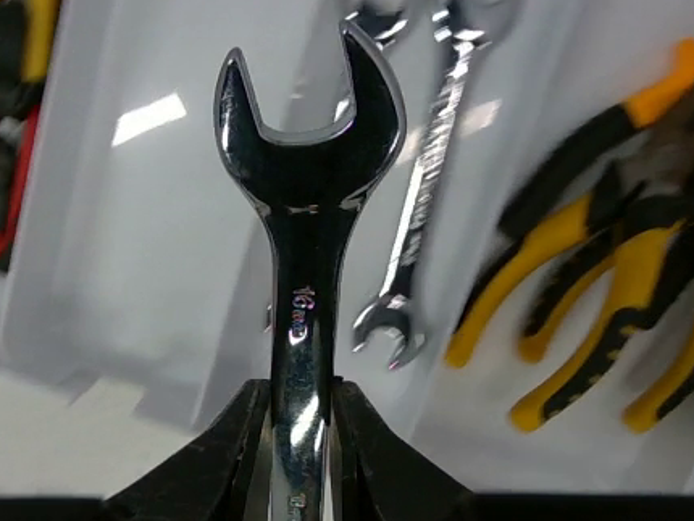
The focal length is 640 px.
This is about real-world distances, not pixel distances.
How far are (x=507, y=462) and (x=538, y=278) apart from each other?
0.079 metres

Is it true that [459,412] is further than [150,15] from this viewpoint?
Yes

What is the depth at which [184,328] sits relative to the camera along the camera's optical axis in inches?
10.22

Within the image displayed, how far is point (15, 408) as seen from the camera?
0.888 feet

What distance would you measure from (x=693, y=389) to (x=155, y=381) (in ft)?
0.688

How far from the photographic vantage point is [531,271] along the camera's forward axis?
0.241 metres

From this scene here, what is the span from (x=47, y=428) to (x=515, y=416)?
20.0 cm

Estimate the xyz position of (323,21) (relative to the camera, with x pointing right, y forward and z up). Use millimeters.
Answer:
(-9, 240, 88)

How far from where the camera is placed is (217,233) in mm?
253

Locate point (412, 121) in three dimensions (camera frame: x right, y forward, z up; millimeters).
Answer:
(24, 244, 51)

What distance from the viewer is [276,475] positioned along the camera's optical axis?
12.5 centimetres

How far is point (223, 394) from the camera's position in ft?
0.858

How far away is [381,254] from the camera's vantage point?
0.822 feet

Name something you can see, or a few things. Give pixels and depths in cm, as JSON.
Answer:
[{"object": "silver open-end wrench", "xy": [305, 229], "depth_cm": 12.0}]

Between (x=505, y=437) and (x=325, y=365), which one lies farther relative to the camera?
(x=505, y=437)

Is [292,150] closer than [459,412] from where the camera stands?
Yes

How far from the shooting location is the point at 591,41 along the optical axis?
0.788 feet
